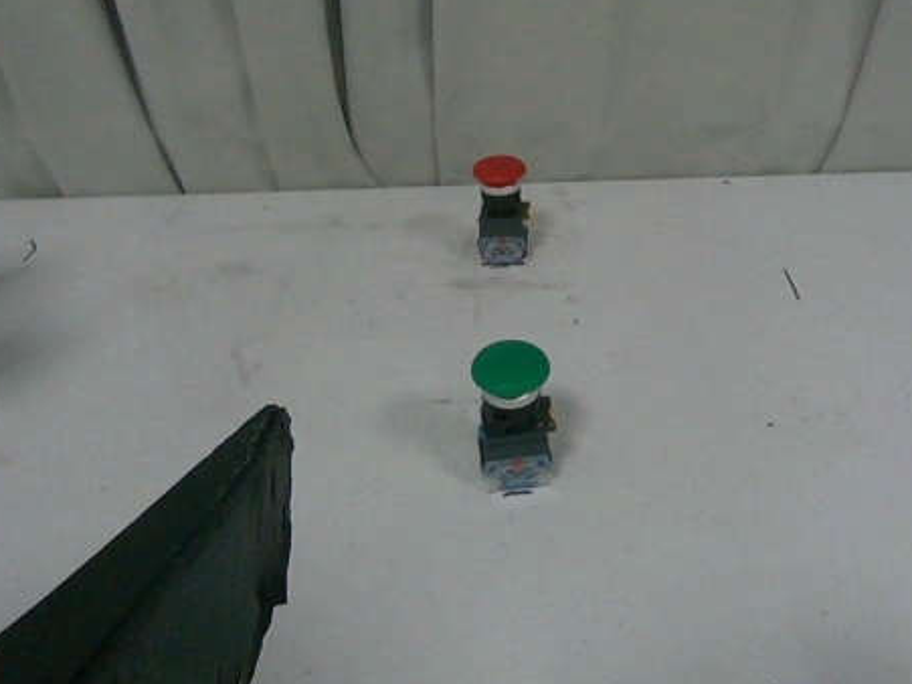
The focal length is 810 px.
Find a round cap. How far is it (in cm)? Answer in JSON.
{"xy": [510, 369], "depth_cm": 38.8}
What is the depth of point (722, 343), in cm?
51.8
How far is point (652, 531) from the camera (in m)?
0.397
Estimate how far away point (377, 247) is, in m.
0.630
